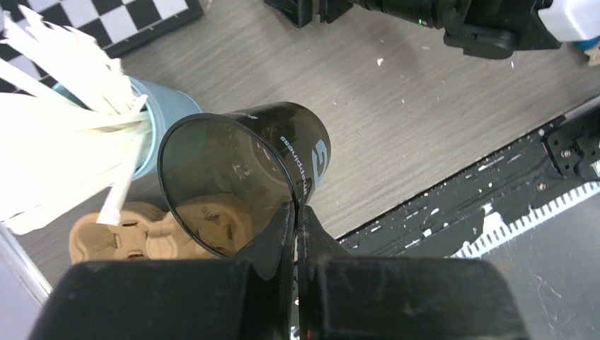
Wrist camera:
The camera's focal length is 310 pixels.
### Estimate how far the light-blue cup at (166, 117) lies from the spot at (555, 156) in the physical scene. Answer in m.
0.514 m or so.

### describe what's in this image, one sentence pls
A dark gripper holds a translucent smoky-dark cup by its rim over a speckled grey surface, with a light-blue cup of white strips, a tan molded piece, part of a checkerboard and some black hardware around it.

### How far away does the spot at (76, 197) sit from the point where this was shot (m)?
0.240 m from the camera.

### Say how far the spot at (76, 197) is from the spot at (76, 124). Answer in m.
Around 0.074 m, point to point.

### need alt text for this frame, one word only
Gripping

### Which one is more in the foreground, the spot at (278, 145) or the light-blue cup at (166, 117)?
I'd say the spot at (278, 145).

